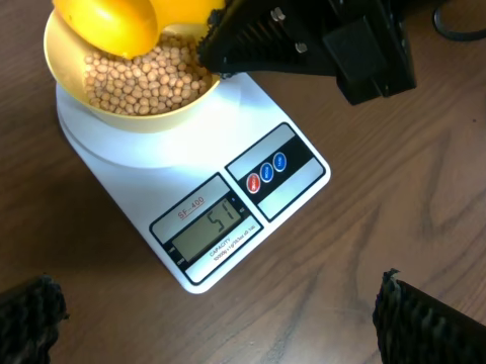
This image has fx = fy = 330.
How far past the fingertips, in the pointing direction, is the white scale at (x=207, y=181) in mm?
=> 155 mm
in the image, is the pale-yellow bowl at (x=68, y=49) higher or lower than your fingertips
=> higher
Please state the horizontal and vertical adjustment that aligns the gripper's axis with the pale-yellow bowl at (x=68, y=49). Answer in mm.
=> left: 106 mm / up: 56 mm
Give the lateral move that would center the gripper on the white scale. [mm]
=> left: 12 mm
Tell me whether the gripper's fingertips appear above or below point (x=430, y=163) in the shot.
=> below
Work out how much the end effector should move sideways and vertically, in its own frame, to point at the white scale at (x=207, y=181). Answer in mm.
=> left: 12 mm / down: 38 mm
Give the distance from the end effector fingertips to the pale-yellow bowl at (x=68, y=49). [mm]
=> 209 mm
